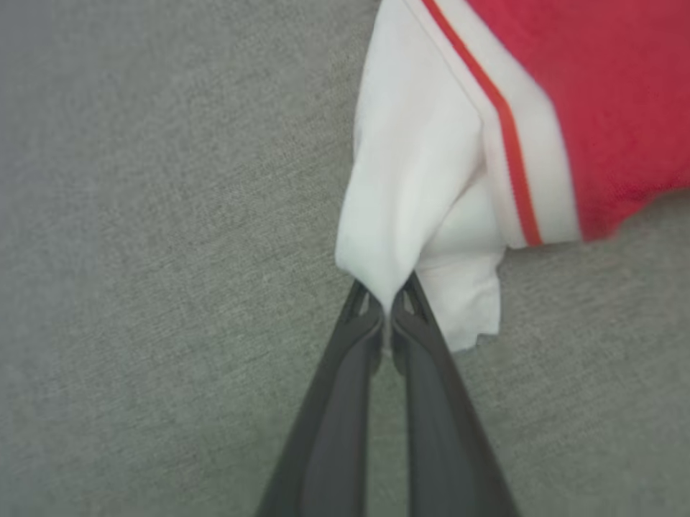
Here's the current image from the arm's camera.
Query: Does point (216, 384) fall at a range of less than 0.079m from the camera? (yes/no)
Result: no
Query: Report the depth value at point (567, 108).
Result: About 9.4cm from the camera.
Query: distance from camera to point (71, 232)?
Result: Somewhere near 14.4cm.
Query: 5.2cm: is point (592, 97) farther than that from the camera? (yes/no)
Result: yes
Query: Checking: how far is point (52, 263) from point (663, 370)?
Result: Straight line: 21.8cm.
